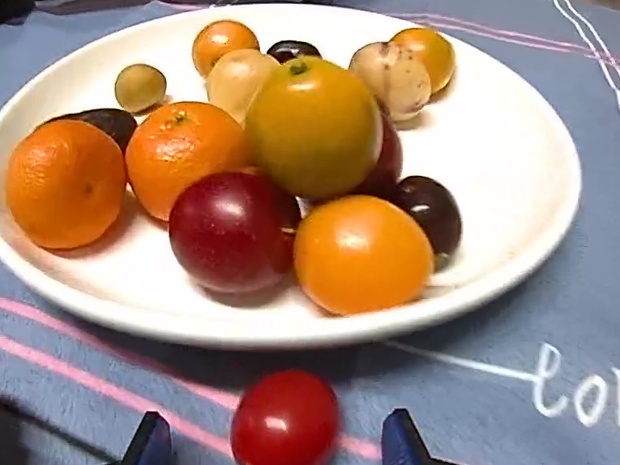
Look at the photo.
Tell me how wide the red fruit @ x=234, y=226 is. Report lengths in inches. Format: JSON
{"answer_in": 1.4}
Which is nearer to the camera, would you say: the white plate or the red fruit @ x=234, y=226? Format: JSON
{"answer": "red fruit"}
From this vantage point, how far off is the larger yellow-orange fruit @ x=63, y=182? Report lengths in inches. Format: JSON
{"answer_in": 5.8}
